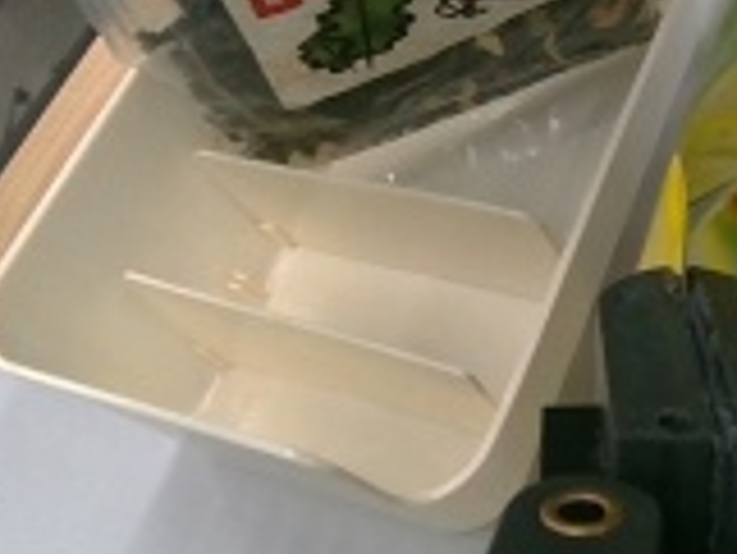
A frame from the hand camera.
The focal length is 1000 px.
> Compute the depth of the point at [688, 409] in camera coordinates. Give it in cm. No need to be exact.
Its depth is about 8 centimeters.
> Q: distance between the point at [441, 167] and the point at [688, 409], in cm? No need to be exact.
I get 30 centimeters.
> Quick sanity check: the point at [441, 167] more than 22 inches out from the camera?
nope
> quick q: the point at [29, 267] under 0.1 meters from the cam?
nope
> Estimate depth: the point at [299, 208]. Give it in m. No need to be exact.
About 0.35 meters.
